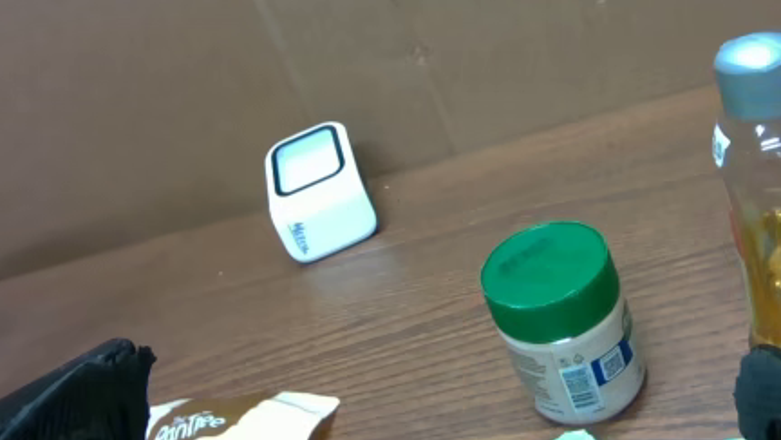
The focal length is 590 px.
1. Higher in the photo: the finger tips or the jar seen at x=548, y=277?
In the photo, the jar seen at x=548, y=277 appears higher than the finger tips.
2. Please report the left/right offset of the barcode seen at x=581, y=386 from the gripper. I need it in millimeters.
Maybe 58 millimeters to the right.
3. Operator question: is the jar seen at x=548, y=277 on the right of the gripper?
Yes.
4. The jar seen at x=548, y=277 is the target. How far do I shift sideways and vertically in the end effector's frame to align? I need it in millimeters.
Shift 42 millimeters to the right and 95 millimeters down.
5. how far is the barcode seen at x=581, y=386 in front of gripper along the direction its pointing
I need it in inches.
Roughly 5.4 inches.
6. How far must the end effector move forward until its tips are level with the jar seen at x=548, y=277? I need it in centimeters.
Estimated 15.6 centimeters.
